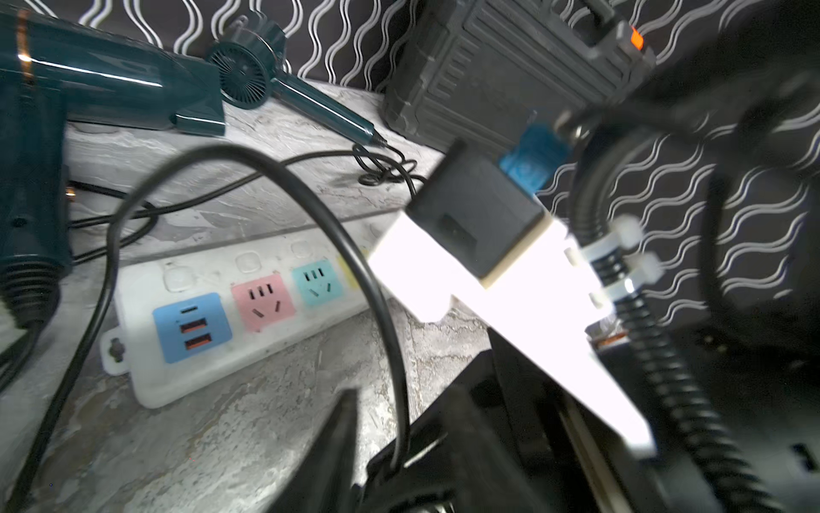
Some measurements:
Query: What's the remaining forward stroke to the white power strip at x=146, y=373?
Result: approx. 1.7 inches
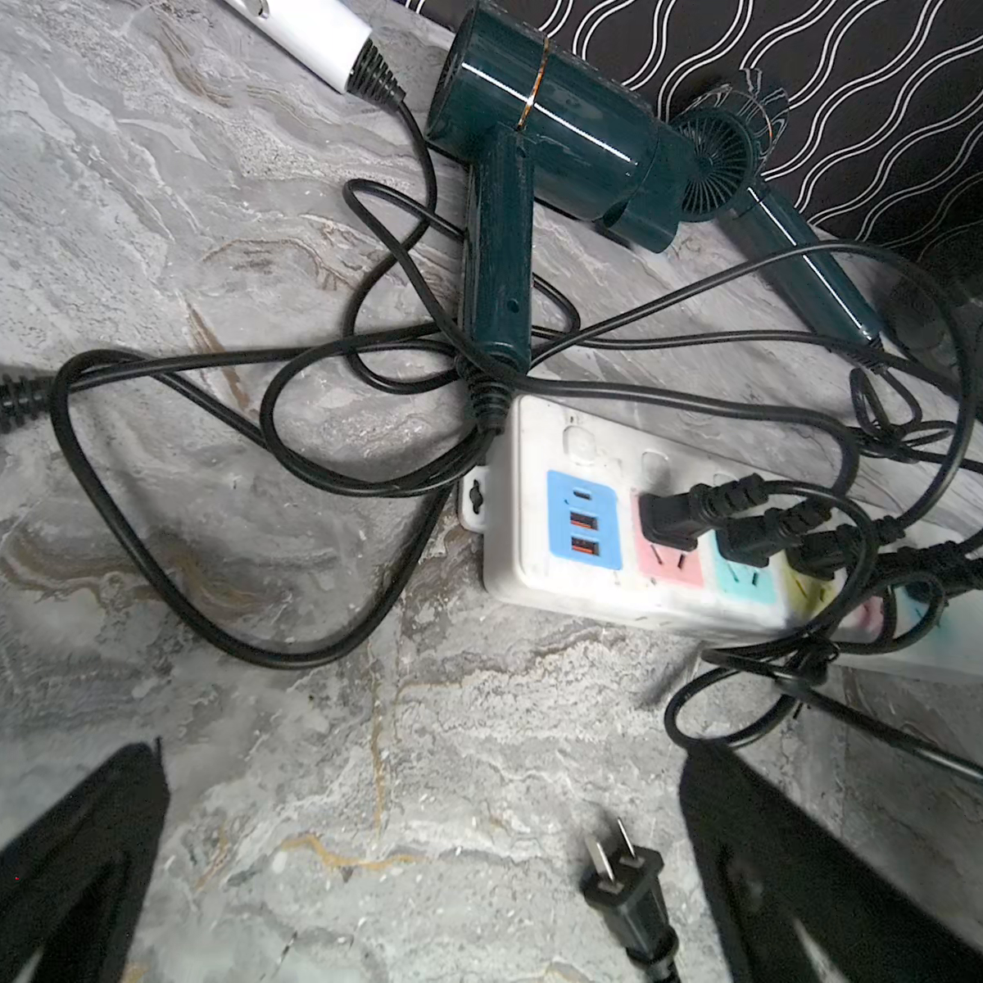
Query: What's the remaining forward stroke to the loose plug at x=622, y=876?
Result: approx. 1.9 inches
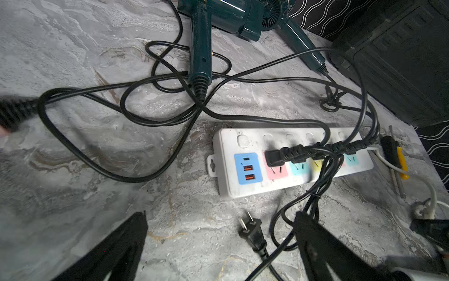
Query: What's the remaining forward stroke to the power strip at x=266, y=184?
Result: approx. 3.2 inches
